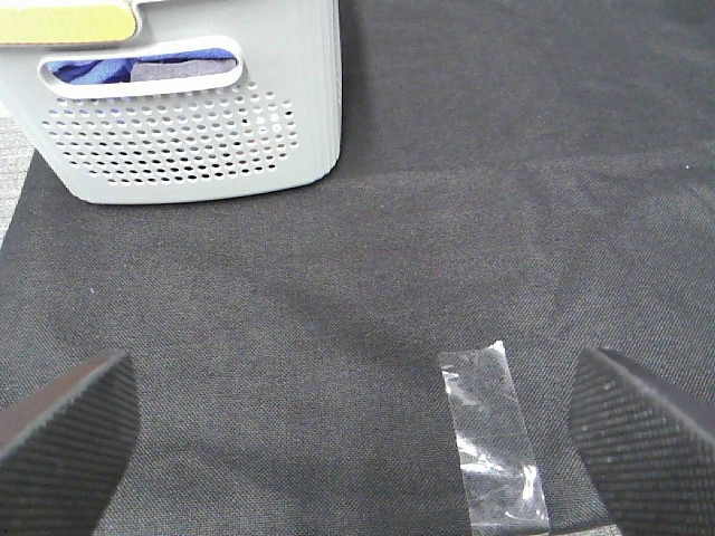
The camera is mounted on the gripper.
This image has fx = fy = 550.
Input: The spot at x=265, y=312 vs the spot at x=43, y=475: is the first one farther from the camera? Answer yes or no.
Output: yes
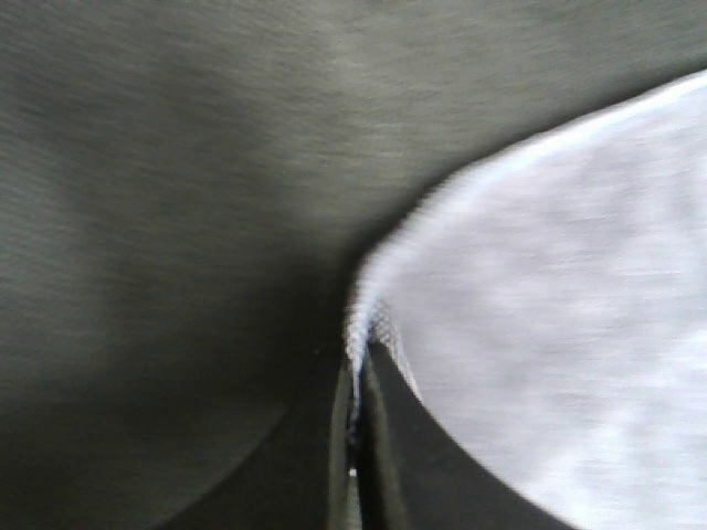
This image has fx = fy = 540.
Input: The spot at x=599, y=125 vs the spot at x=165, y=462: is the first one farther from the camera? Answer yes or no.
Output: yes
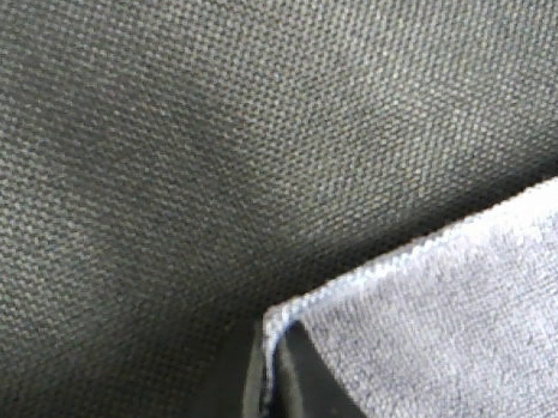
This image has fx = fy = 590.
Input: The spot at x=517, y=349 vs the spot at x=213, y=383: is the first one farther from the camera? Answer yes or no.
Output: yes
